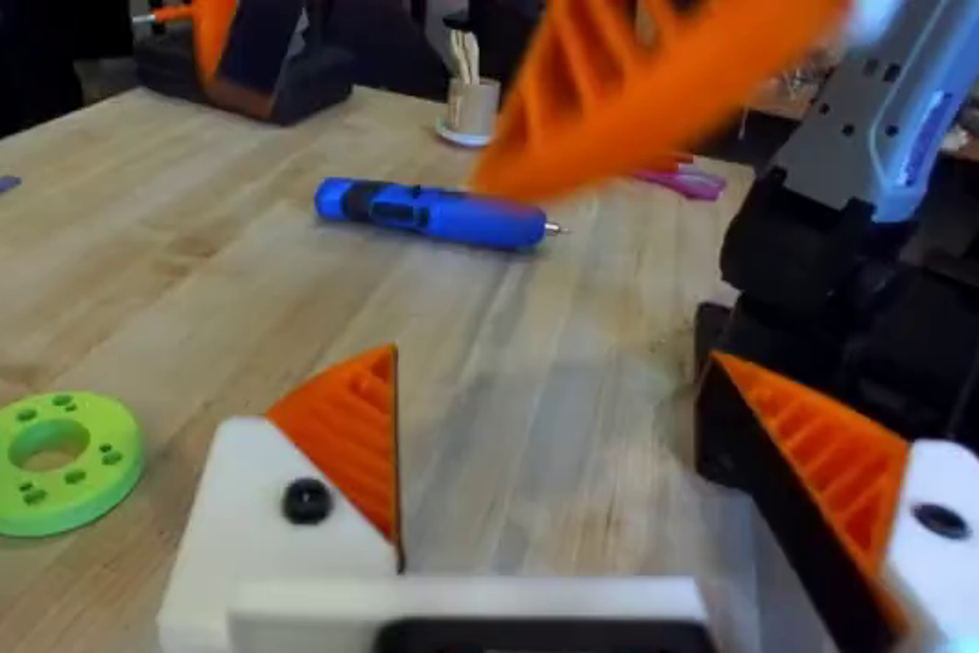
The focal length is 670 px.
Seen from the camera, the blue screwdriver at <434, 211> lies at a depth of 582 mm.
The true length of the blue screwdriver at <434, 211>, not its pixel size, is 208 mm.
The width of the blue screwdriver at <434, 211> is 43 mm.
